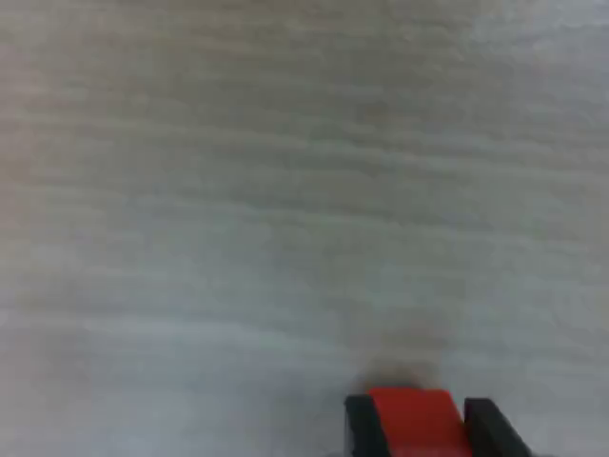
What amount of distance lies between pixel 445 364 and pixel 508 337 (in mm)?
20

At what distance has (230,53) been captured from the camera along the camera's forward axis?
148 millimetres

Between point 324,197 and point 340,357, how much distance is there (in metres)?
0.05

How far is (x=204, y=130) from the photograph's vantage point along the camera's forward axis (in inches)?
6.12

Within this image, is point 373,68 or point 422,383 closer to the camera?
point 373,68

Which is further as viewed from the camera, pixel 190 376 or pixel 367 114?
pixel 190 376

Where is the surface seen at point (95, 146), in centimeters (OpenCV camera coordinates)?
(-5.6, -2.3, 15.8)

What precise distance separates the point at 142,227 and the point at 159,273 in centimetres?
1.5

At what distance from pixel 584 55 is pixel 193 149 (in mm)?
103

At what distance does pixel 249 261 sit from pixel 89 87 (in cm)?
6.3

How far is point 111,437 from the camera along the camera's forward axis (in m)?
0.19

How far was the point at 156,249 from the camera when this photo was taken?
0.17 metres

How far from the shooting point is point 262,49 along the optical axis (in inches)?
5.81

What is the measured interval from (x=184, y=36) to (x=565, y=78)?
97 mm

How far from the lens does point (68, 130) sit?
6.15 inches

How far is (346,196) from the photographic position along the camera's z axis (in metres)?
0.16

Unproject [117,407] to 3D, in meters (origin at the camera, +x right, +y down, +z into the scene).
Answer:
(-0.060, 0.057, 0.189)

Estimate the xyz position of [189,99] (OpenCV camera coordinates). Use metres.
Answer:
(-0.030, -0.034, 0.152)

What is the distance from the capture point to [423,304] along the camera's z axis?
17.3cm

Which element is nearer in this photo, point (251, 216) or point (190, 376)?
point (251, 216)

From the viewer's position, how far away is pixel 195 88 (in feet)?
0.50
